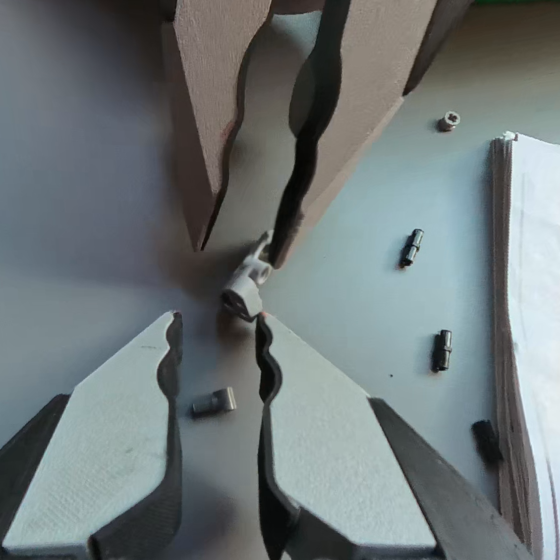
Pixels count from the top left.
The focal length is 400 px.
What's the distance from my viewpoint to the point at [533, 298]? Answer in inches. Digits only.
7.1
What's the distance from my viewpoint to the small grey bush located at [448, 120]? Answer in inches. Digits only.
8.6
What's the distance from my viewpoint to the point at [35, 184]? Answer in inches. Digits only.
6.4
What's the distance from my viewpoint to the point at [5, 490]? Answer in inches. Digits only.
2.3
What's the distance from my viewpoint to the point at [210, 370]? Answer in inches. Digits only.
5.8
What's the distance from my viewpoint to the point at [358, 290]? Answer in inches. Digits only.
6.9
